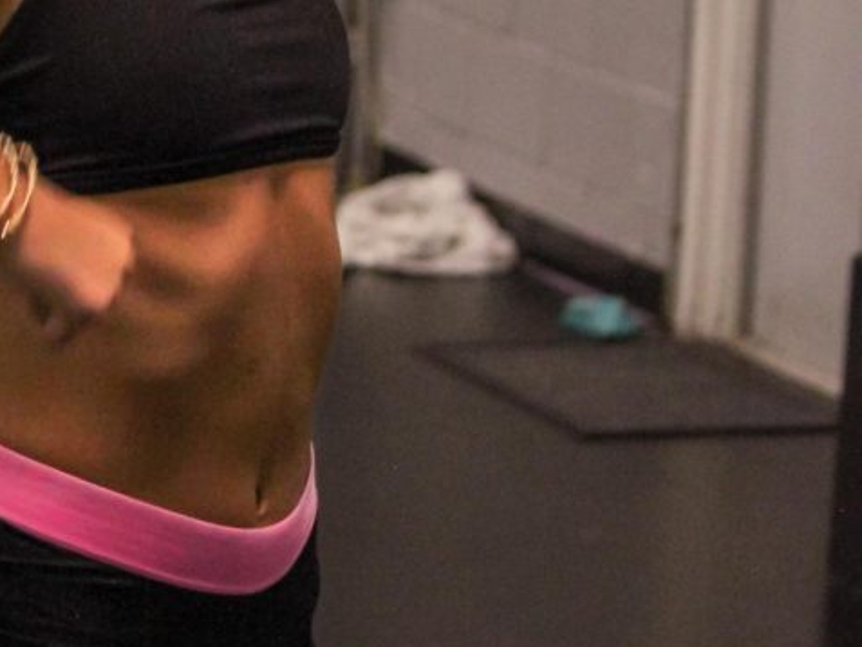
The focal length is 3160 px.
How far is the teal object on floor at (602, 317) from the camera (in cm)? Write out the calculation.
Opposite edges: (561, 312), (645, 324)
True span ~ 15.3 cm
Span in the image = sqrt((645 - 561)**2 + (324 - 312)**2) = 85 px
Depth = focal length * true span / span in the image = 3160 * 15.3 / 85 = 568.8 cm
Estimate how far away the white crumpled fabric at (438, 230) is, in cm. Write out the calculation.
Opposite edges: (339, 241), (514, 241)
True span ~ 34.4 cm
Span in the image = 514 - 339 = 175 px
Depth = focal length * true span / span in the image = 3160 * 34.4 / 175 = 621.2 cm
